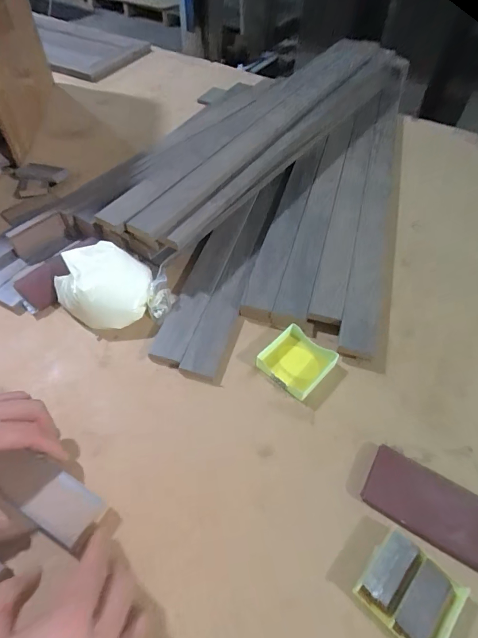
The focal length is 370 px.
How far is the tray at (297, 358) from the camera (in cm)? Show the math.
Edge pixels: (272, 341), (321, 381)
True size ≈ 7.1 cm
Size in pixels = √((321 - 272)² + (381 - 341)²) = 63 px
Depth = focal length × true size / size in pixels = 370 × 7.1 / 63 = 41.7 cm
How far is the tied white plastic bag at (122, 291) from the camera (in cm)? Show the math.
Edge pixels: (56, 297), (175, 297)
True size ≈ 14.3 cm
Size in pixels = 175 - 56 = 119 px
Depth = focal length × true size / size in pixels = 370 × 14.3 / 119 = 44.5 cm
